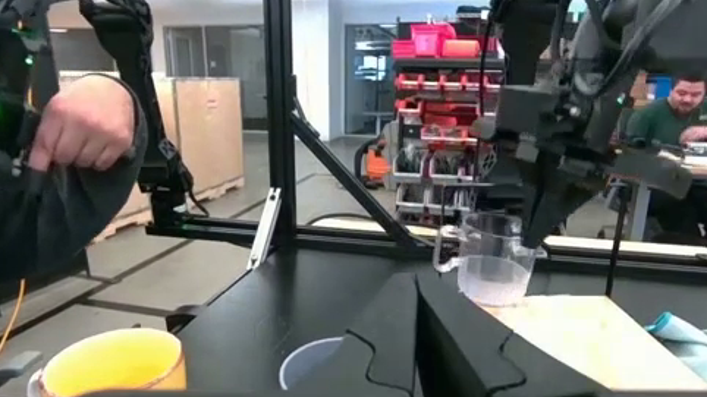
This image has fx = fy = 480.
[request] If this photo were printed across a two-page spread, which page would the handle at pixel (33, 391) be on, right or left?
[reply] Left
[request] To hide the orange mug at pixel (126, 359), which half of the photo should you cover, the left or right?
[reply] Left
